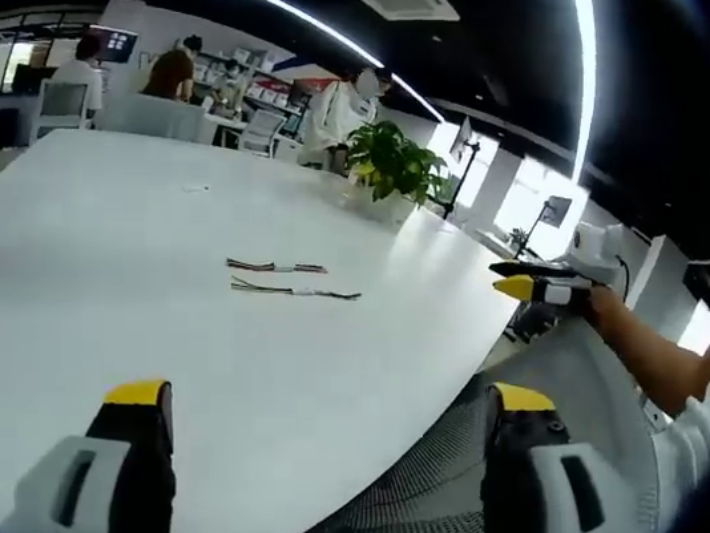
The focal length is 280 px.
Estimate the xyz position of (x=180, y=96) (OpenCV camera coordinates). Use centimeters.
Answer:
(-146.8, -145.5, 172.7)

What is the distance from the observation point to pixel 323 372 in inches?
10.03

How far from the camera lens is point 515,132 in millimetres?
4386

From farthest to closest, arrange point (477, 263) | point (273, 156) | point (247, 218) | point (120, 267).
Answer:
point (273, 156) → point (477, 263) → point (247, 218) → point (120, 267)

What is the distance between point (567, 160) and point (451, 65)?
9.324 feet

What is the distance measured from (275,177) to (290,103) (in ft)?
13.077

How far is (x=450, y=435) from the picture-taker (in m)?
0.241

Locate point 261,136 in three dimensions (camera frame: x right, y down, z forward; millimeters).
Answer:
(-1022, -1443, 2752)

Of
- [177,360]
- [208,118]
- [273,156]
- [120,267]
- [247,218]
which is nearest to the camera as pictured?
[177,360]

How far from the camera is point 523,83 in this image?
107.74 inches

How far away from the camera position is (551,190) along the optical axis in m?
4.294

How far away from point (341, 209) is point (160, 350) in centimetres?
74.4

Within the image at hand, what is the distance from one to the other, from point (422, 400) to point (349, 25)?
193.85 inches

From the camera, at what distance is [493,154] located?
4998 mm

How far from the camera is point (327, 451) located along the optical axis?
0.180 meters

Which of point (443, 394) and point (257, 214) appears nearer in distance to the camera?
point (443, 394)

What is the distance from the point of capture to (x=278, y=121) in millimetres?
2791

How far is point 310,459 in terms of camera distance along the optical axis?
6.60 inches

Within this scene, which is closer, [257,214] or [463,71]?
[257,214]

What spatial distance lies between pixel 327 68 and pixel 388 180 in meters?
5.893

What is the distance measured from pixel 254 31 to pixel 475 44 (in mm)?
4207

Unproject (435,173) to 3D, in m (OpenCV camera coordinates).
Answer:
(0.268, -0.302, 0.863)

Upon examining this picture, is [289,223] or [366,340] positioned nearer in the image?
[366,340]
